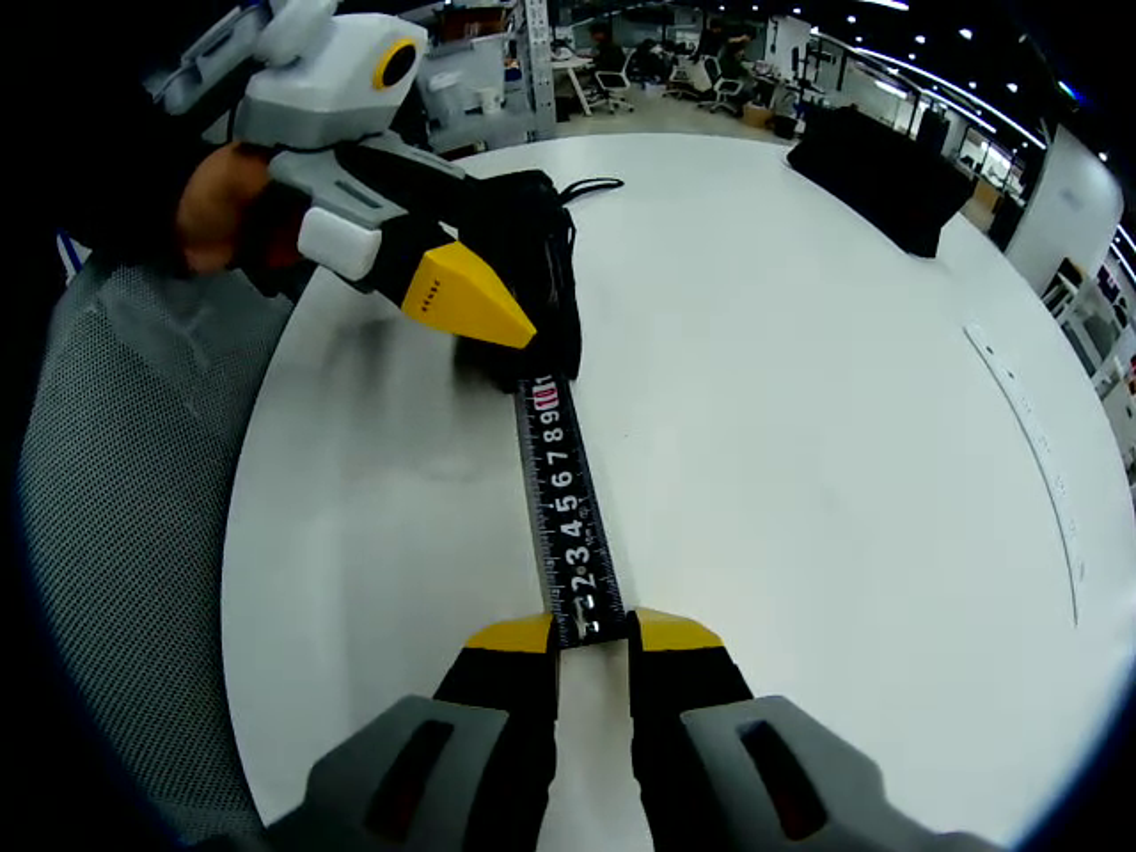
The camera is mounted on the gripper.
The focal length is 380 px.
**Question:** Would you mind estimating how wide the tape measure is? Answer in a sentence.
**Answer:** A gripper closing on the tape measure needs an opening of about 2.4cm.

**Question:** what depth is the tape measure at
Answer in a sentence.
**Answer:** From the lens, the tape measure is about 12.3cm away.

